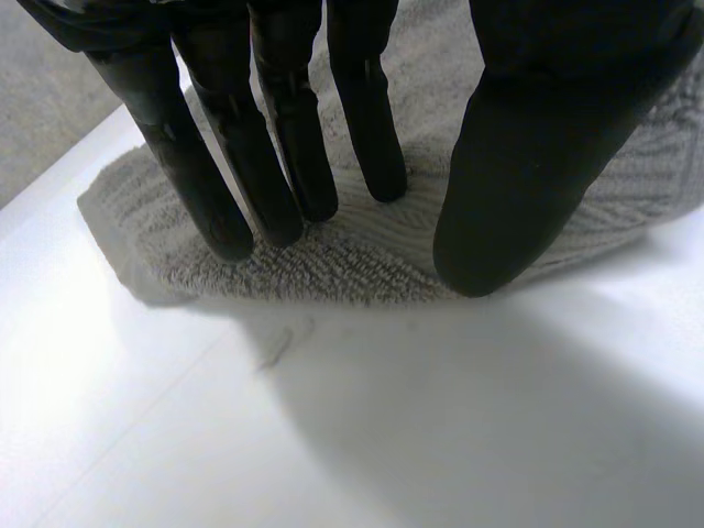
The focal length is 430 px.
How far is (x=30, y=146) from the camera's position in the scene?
1.795ft

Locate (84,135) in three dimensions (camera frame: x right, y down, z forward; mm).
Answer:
(-360, -177, 572)

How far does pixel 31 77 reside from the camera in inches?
20.52

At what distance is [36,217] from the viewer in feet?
1.465

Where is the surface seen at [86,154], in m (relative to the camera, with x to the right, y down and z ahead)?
(-0.317, -0.135, 0.509)

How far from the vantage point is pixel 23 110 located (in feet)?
1.739

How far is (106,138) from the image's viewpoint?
0.514 metres

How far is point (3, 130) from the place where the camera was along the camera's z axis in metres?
0.526

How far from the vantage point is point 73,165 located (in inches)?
20.07

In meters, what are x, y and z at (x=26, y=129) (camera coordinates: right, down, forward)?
(-0.410, -0.174, 0.538)

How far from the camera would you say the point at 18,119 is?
1.741 ft

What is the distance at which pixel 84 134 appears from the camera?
1.877 feet
